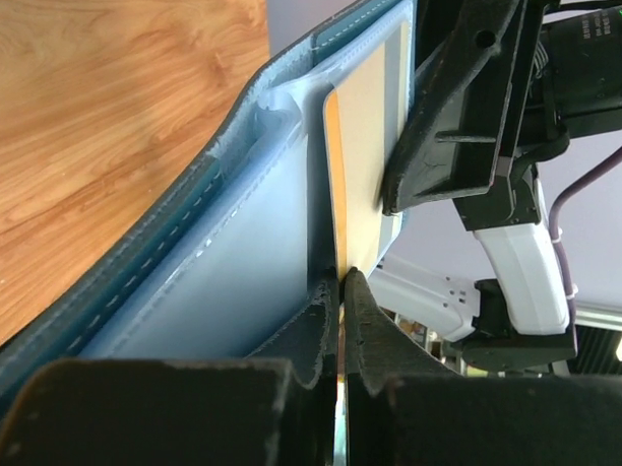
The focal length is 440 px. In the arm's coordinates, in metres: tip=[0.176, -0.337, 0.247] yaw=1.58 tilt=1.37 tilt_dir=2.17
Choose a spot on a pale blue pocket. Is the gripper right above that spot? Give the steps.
Pale blue pocket: at (213, 273)
Spot straight below the gripper: left of the image
Gap right in the image ≈ -0.067 m, ignoring height (the point only appears right of the landing spot because of the viewpoint)
Gap up in the image ≈ 0.029 m
Image right, in the arm's axes = (cos(yaw), sin(yaw)) = (cos(1.58), sin(1.58)) = (-0.009, 1.000)
Image up, in the arm's axes = (-sin(yaw), cos(yaw)) = (-1.000, -0.009)
Move = gap right × image right + gap up × image up = -0.067 × (-0.009, 1.000) + 0.029 × (-1.000, -0.009) = (-0.028, -0.067) m
Target = tip + move = (0.176, -0.337) + (-0.028, -0.067) = (0.148, -0.404) m
Length of the move = √((-0.028)² + (-0.067)²) = 0.073 m
Lined up (within 0.02 m)? 0.073 ≥ 0.02, so no
